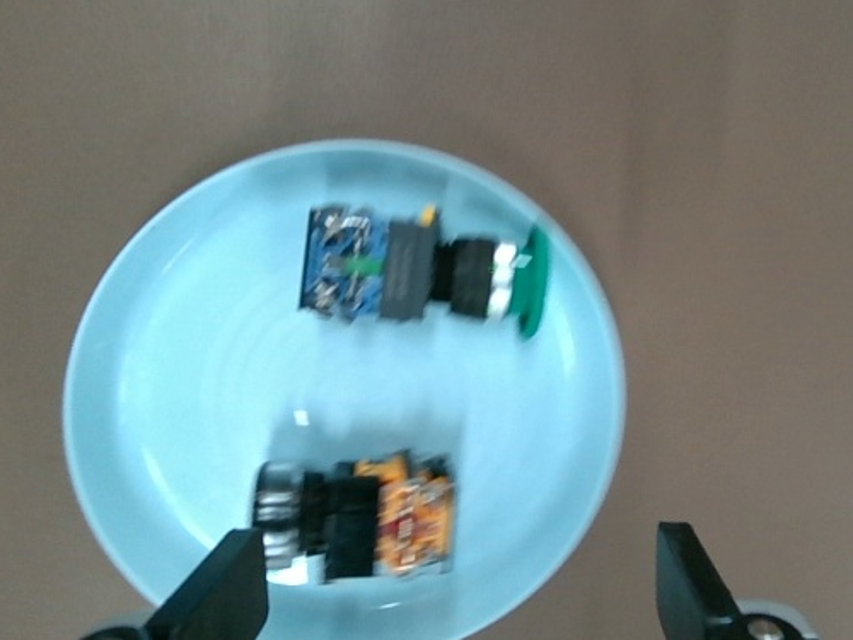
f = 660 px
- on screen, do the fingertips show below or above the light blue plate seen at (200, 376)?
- Below.
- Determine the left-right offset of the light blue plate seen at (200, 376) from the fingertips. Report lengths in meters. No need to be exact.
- Left: 0.10 m.
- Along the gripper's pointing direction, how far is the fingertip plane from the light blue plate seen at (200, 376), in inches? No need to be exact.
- 3 in.
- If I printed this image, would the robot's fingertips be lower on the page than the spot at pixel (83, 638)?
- No.
